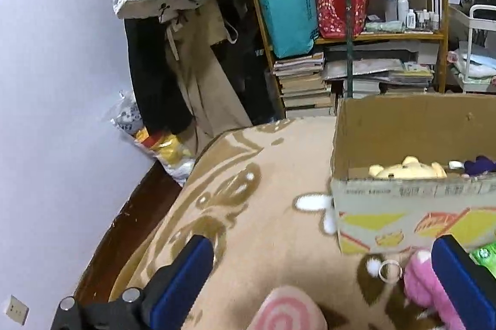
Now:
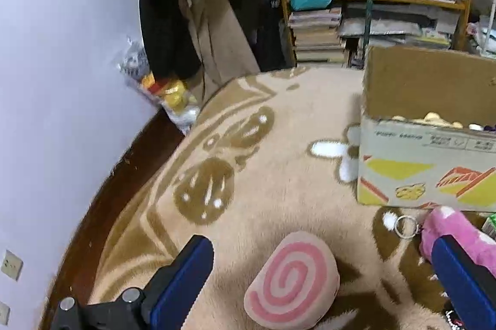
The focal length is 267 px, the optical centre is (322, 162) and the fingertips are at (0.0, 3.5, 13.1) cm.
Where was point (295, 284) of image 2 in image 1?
out of view
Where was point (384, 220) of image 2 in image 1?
[368, 268]
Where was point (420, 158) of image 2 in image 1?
[393, 209]
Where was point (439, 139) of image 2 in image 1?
[407, 190]
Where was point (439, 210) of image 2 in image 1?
[417, 255]
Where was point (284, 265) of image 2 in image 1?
[272, 317]
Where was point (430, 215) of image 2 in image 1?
[410, 260]
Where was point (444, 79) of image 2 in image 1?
[418, 122]
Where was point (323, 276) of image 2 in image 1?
[309, 325]
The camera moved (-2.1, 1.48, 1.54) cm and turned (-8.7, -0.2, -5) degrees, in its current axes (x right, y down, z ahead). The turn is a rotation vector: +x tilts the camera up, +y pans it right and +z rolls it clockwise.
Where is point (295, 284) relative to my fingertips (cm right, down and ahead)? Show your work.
In image 1: out of view, so can't triangulate
Depth ≈ 17.2 cm
Right of the camera ≈ -2.0 cm
Down from the camera ≈ 8.6 cm
Offset = (right, down, depth) − fingertips = (-2.0, 8.6, 17.2) − (0.0, 3.5, 13.1) = (-2.0, 5.1, 4.1) cm
If I closed now, would that point be between the fingertips? no
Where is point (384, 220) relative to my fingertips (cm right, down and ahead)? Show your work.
In image 1: (368, 268)
Lens distortion: small
Without the rotation = (368, 268) rotated by (8.7, 0.2, 5) degrees = (360, 227)
Parallax in x = 360 − 384 = -24 px
Pixels from centre = 360 − 322 = 38 px
Depth = (focal length × move right − pixels from centre × move ahead) / parallax = (267 × (-2.1) − 38 × 1.54) / (-24) = (-560.7 − 58.52) / (-24) = -619.22 / (-24) = 25.8 cm
Right of the camera ≈ 6.2 cm
Down from the camera ≈ 5.9 cm
Offset = (right, down, depth) − fingertips = (6.2, 5.9, 25.8) − (0.0, 3.5, 13.1) = (6.2, 2.4, 12.7) cm
If I closed now, would that point be between the fingertips? no
